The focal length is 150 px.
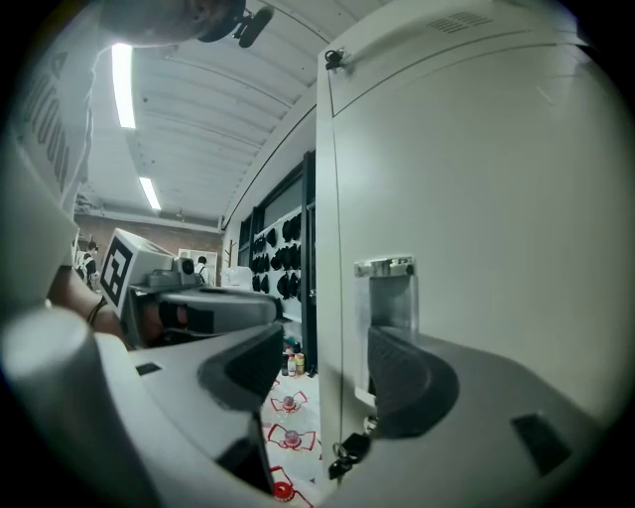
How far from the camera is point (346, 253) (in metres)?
0.117

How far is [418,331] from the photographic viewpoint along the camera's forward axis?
0.071 meters

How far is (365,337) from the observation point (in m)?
0.095

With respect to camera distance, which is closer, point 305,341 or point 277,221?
point 305,341

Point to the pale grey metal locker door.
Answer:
(476, 199)

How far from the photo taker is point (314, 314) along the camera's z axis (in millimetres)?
1268

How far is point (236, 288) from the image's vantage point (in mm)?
1252

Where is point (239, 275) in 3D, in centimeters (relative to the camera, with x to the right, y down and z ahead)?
(-79.0, 20.4, 129.4)

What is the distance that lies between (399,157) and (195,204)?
429.5 centimetres

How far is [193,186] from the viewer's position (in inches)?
86.03

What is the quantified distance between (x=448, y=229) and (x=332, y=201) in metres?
0.097

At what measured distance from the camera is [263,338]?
7.2 centimetres

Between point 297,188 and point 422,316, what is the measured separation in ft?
6.690

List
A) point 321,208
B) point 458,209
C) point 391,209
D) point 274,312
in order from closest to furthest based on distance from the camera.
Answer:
point 458,209, point 391,209, point 274,312, point 321,208

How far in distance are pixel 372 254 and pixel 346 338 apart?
68 mm

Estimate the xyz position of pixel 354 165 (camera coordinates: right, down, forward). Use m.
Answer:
(0.027, -0.078, 0.120)

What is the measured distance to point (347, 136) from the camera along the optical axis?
129 millimetres

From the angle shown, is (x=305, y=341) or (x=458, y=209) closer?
(x=458, y=209)
